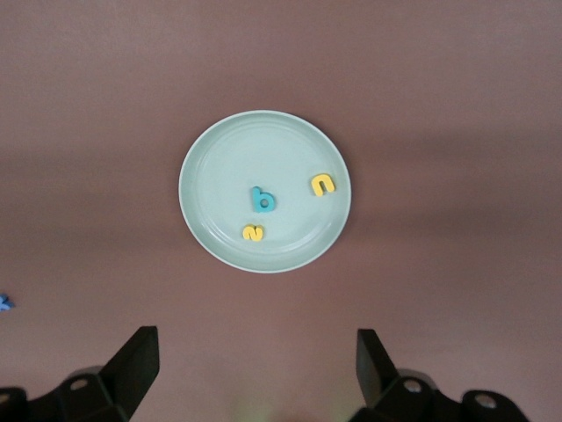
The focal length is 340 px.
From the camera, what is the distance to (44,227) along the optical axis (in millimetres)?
449

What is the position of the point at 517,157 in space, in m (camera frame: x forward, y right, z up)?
(0.386, 0.269, 0.063)

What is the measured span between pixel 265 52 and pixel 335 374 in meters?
0.464

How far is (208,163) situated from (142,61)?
12.8cm

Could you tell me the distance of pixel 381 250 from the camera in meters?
0.438

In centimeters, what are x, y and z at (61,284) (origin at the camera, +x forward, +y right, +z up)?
(48.3, -31.9, -10.3)

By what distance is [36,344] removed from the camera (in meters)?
0.527

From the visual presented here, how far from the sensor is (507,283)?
1.468 ft

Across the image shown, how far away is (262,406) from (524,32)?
61.4 centimetres

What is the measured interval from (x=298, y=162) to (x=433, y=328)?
30.9 cm

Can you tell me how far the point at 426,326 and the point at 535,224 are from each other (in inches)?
7.62

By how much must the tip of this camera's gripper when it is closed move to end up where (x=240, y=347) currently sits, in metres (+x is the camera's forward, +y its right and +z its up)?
(0.348, -0.054, -0.144)

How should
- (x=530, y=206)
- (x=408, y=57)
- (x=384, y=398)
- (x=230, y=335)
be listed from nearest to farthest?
1. (x=384, y=398)
2. (x=408, y=57)
3. (x=530, y=206)
4. (x=230, y=335)

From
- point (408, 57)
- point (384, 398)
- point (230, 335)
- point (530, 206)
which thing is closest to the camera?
point (384, 398)

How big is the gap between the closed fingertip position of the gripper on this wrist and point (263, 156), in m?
0.264

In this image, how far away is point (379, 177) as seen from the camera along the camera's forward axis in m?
0.403

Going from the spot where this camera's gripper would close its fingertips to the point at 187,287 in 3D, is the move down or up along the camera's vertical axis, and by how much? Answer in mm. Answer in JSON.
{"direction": "down", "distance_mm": 46}

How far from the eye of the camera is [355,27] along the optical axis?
345 mm

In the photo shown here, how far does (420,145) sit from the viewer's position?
0.387 meters

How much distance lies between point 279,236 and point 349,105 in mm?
178

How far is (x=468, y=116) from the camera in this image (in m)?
0.372

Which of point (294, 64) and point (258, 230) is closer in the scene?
point (294, 64)

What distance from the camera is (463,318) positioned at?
0.471 meters

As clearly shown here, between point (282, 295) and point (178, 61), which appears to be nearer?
point (178, 61)

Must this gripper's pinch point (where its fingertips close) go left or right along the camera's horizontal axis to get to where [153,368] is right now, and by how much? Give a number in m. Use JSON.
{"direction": "left", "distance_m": 0.045}

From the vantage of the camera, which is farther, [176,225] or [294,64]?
[176,225]

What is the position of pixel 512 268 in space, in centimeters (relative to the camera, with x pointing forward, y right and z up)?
(43.9, 29.9, -7.3)
